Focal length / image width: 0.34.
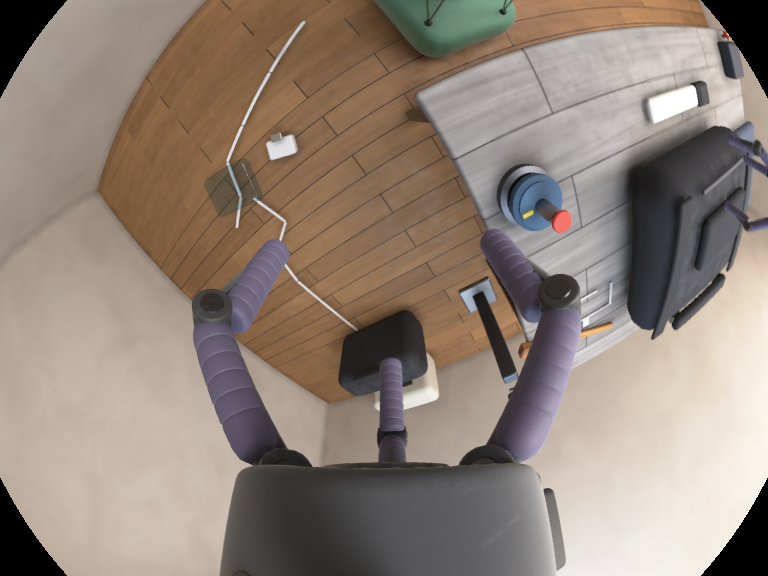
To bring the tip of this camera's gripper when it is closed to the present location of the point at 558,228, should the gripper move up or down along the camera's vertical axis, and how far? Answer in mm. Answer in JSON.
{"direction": "up", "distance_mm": 84}

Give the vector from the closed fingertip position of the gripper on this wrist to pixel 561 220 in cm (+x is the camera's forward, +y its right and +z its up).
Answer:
(15.2, 23.7, 9.4)

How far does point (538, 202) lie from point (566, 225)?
61 millimetres

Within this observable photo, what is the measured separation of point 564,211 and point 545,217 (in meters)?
0.037

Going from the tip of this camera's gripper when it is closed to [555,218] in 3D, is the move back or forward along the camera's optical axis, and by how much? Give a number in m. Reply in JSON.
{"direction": "forward", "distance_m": 0.152}

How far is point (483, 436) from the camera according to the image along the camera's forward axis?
135.1 cm

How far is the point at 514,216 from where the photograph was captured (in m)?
0.356

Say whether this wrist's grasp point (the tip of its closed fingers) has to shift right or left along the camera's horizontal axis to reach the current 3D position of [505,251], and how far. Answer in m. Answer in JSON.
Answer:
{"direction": "right", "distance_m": 0.045}

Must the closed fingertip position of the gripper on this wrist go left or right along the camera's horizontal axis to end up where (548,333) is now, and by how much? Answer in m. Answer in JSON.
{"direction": "right", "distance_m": 0.043}

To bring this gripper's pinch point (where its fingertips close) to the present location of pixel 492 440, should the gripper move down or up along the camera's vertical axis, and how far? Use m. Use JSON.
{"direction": "down", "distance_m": 0.034}

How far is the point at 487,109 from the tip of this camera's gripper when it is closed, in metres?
0.354

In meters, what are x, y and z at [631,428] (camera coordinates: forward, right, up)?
(0.785, 1.352, -0.767)

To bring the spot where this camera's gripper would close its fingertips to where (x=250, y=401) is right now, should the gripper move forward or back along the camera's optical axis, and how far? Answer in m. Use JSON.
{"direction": "back", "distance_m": 0.075}

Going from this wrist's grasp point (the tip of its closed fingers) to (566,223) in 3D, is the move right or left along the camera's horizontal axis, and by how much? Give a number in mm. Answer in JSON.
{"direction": "right", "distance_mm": 248}

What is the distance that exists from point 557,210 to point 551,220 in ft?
0.058

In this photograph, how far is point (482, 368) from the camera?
67.41 inches

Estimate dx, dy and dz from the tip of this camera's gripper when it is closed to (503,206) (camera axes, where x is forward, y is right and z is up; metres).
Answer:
(0.248, 0.195, 0.137)

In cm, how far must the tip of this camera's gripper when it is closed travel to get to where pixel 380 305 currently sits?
140.4

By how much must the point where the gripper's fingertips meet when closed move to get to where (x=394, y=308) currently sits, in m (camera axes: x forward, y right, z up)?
(1.415, 0.062, -0.120)

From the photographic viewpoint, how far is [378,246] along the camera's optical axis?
1.290m
